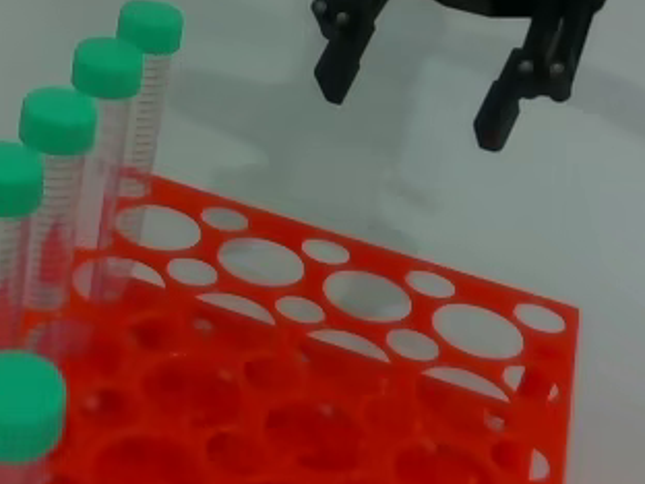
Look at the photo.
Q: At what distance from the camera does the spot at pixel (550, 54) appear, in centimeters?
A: About 45.7cm from the camera.
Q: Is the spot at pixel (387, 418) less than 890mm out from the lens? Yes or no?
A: Yes.
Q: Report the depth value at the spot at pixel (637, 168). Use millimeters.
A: It's 654mm away.
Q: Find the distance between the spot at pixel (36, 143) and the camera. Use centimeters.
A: Looks like 33.1cm.
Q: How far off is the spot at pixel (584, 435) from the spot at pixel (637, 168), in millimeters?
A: Estimated: 223mm.
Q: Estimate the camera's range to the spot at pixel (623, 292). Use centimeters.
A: The depth is 55.4cm.
